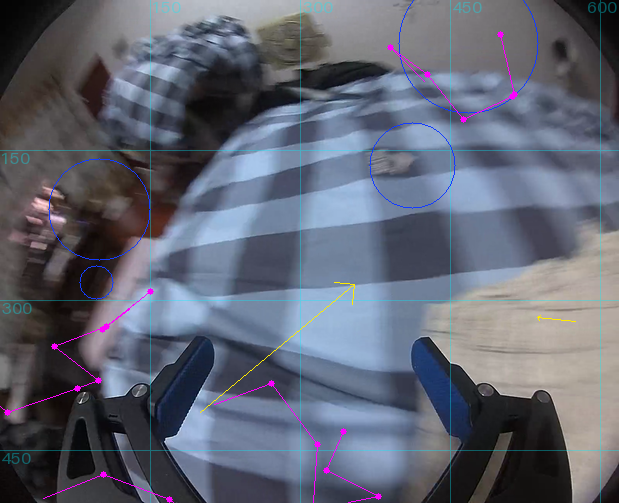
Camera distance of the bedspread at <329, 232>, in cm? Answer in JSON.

{"estimate_cm": 27.6}

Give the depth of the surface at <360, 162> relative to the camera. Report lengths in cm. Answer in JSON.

{"estimate_cm": 34.2}

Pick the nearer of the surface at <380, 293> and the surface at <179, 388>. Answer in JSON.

{"estimate": "surface at <179, 388>"}

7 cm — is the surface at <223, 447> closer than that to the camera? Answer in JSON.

{"estimate": false}

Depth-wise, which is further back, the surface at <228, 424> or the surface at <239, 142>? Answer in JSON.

{"estimate": "surface at <239, 142>"}

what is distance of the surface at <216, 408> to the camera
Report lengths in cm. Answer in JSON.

{"estimate_cm": 18.7}

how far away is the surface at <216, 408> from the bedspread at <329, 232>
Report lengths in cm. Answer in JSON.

{"estimate_cm": 22.7}

